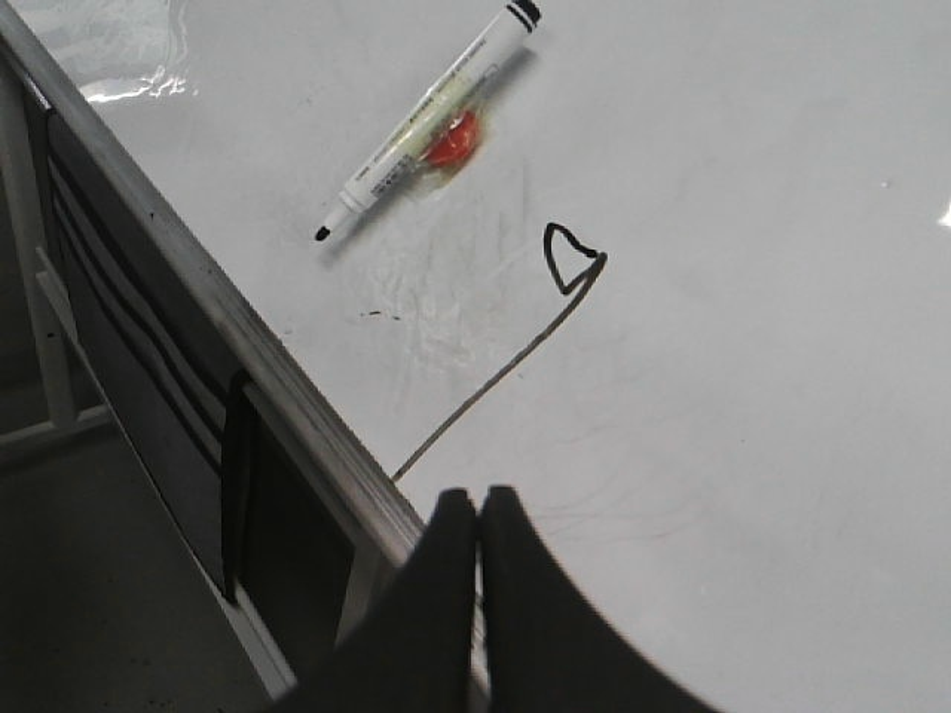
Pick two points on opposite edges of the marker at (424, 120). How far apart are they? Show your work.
Physical size: about 1.6 cm
Edge pixels: (412, 110), (440, 134)
Apparent size = sqrt((440 - 412)^2 + (134 - 110)^2) = 37 px
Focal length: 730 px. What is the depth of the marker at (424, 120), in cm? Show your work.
Distance = focal length * physical size / apparent size = 730 * 1.6 / 37 = 31.6 cm
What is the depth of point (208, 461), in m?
0.566
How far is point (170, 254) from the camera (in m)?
0.391
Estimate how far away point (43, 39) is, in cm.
51.9
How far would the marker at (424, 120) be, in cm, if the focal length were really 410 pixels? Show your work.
Distance = focal length * physical size / apparent size = 410 * 1.6 / 37 = 17.7 cm
